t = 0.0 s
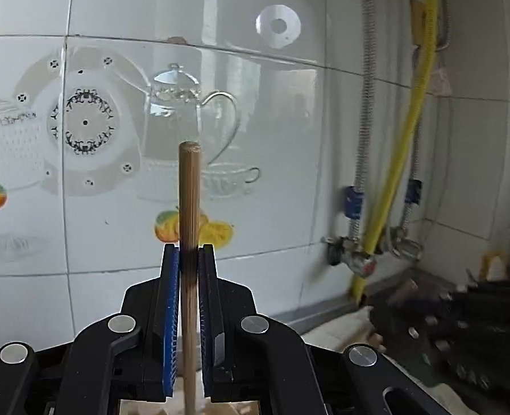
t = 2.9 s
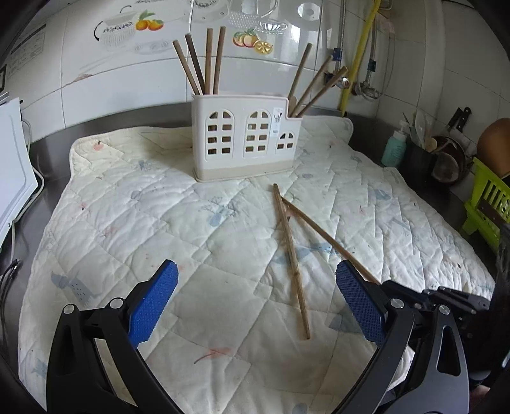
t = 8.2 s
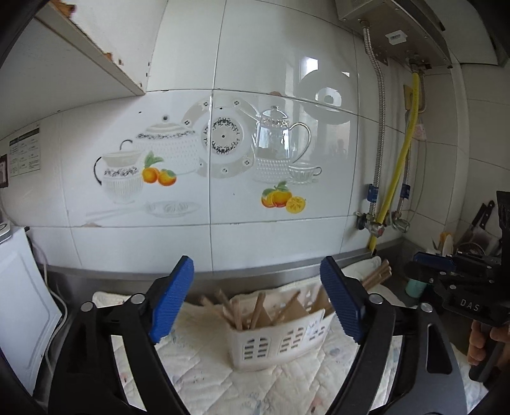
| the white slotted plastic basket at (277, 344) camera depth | 10.1 inches |
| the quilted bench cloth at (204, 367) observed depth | 10.3 inches |
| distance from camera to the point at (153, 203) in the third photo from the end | 14.5 inches |
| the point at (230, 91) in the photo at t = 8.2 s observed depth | 12.1 inches |
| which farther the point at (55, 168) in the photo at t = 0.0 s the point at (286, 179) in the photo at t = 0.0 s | the point at (286, 179) in the photo at t = 0.0 s |
